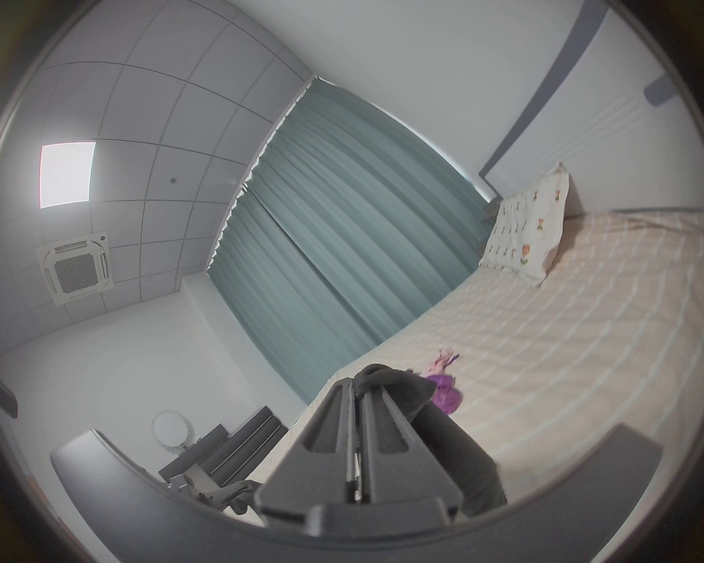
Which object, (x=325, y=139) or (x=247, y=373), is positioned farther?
(x=247, y=373)

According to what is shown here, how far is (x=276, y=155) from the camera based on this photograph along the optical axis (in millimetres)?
1881

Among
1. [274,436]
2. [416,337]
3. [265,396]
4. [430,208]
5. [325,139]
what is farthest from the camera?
[265,396]

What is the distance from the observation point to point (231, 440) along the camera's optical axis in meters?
1.593

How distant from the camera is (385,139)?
1450 mm

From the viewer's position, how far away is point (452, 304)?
1029mm

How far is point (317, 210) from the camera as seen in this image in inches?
72.19

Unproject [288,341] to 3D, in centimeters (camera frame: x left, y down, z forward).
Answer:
(83.6, 78.8, 238.1)

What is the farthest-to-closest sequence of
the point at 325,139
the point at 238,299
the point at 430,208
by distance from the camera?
the point at 238,299 > the point at 325,139 > the point at 430,208

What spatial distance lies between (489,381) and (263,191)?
2.560 m

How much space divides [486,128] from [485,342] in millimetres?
921

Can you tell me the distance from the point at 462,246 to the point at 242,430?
3127 millimetres

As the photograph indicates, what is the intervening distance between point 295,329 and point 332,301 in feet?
2.288

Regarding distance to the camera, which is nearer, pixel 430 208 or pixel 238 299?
pixel 430 208

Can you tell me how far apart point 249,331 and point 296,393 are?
3.875 feet

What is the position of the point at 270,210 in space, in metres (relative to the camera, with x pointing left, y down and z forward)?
(0.959, -0.839, 2.062)

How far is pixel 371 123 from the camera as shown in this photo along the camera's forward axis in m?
1.448

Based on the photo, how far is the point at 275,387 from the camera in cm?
246.1

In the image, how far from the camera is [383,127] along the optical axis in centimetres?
142.5

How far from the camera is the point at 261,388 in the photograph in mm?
2316

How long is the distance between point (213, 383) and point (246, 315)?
3.655 ft

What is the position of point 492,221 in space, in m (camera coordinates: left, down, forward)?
(-1.085, -0.461, 1.215)
